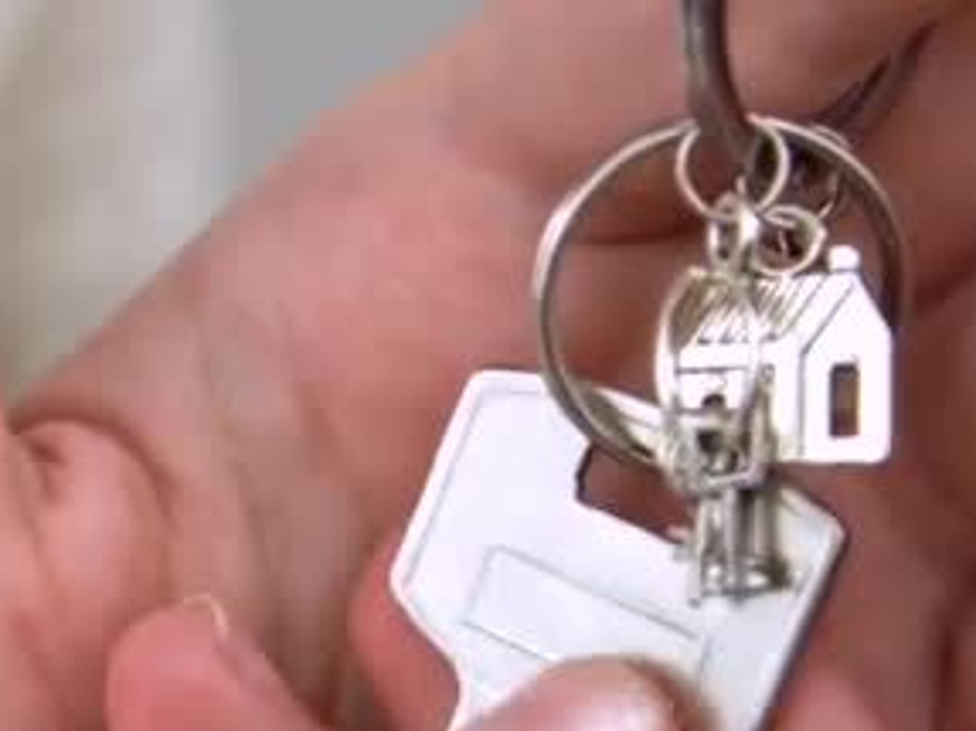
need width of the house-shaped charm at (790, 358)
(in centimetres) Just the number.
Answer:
1.5
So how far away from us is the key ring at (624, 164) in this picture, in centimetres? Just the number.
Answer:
23.7
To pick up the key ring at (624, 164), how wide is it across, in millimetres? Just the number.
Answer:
24
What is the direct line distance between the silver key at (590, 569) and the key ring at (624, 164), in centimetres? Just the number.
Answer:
2.7
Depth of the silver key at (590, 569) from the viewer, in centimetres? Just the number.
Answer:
23.1
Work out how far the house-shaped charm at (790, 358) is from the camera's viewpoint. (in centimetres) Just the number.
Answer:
22.4
